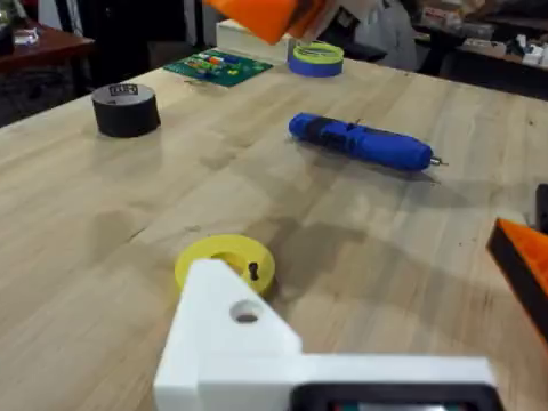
Q: Would you say the surface at column 123, row 379 sits under 200 millimetres away from the camera? Return a boolean.
A: False
Q: Let me know the depth of the surface at column 533, row 73.
A: 1609 millimetres.
Q: How far does the surface at column 105, row 319 sit from the surface at column 195, row 228?
A: 130 millimetres.
Q: Report the depth value at the surface at column 458, row 29.
A: 1699 millimetres.
